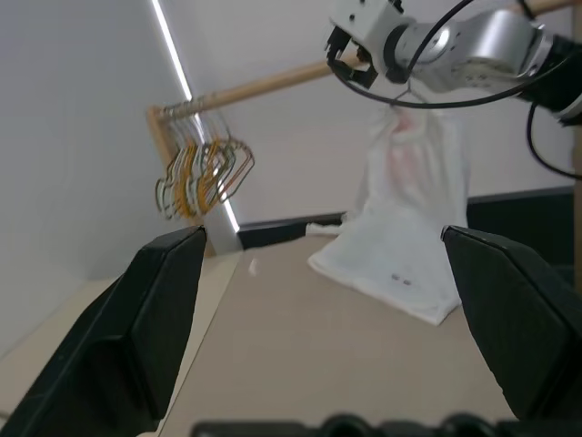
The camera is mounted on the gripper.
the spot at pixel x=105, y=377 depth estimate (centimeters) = 6
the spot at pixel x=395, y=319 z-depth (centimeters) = 44
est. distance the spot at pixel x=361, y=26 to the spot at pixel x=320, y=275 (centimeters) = 37
